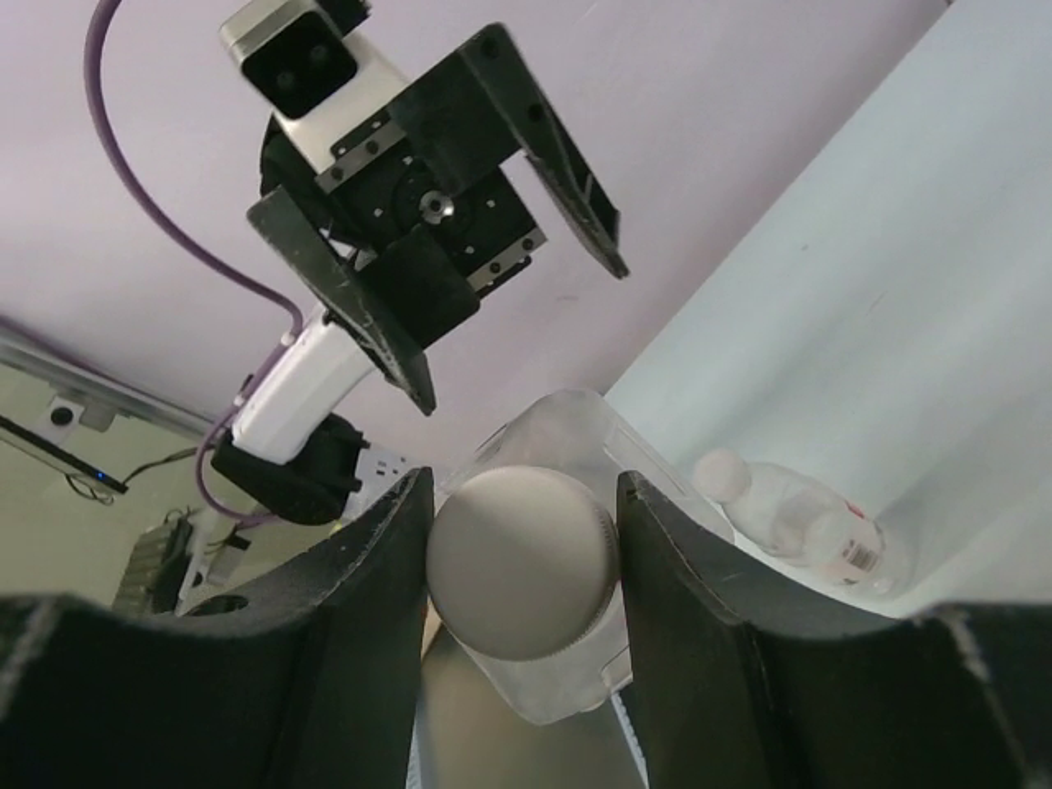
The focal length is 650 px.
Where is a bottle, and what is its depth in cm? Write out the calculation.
Pixel: (801, 521)
Endpoints: (781, 558), (819, 481)
Apparent size = √((819 - 781)² + (558 - 481)²) = 86 px
True size ≈ 6.2 cm
Depth = focal length × true size / apparent size = 650 × 6.2 / 86 = 46.9 cm
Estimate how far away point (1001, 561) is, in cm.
46.8
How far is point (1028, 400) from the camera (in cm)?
50.4
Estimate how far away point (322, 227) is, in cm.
31.9
